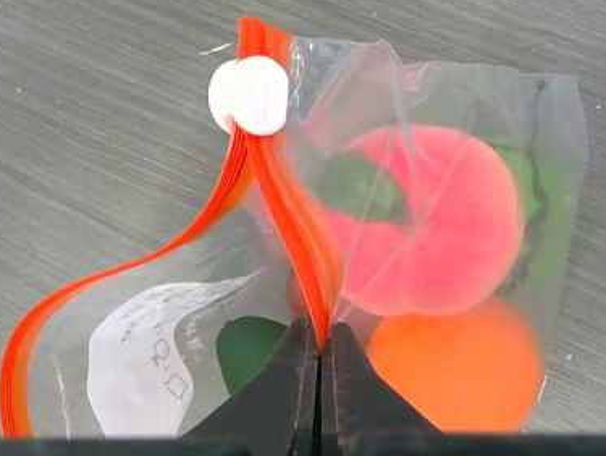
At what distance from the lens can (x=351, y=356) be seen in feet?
0.382

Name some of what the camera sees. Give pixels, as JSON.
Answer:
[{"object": "orange-red zipper strip", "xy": [290, 209]}, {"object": "peach-pink fruit", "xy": [432, 220]}]

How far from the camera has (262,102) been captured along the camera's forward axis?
133 mm

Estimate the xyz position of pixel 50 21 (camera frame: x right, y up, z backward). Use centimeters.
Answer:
(-18.9, 15.5, -49.1)

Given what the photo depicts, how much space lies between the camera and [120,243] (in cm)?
45.6

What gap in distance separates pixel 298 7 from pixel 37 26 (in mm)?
204

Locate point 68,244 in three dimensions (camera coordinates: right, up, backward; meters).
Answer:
(-0.170, -0.013, -0.467)

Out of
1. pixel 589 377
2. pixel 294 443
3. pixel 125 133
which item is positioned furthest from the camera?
pixel 125 133

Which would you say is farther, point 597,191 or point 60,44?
point 60,44

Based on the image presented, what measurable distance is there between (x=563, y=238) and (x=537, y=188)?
3.4cm

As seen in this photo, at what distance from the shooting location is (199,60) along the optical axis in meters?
0.455

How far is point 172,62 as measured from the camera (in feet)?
1.509

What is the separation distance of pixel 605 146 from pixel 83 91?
1.187 ft

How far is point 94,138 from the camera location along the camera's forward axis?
47.1cm

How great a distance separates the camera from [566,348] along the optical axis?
0.371m

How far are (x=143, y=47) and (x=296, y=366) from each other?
404 mm

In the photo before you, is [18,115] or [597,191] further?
[18,115]

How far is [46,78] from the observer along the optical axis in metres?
0.487
